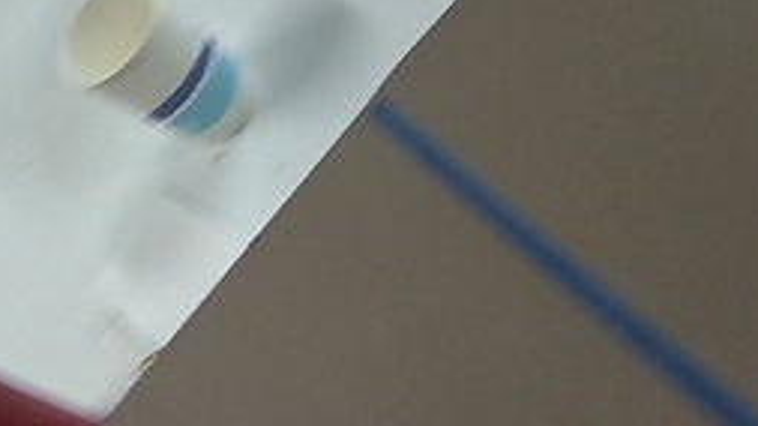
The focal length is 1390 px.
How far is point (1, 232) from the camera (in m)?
0.878
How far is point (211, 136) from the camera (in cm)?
77.6
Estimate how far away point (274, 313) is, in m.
0.538
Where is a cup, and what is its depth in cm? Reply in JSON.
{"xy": [136, 55], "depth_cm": 74.1}
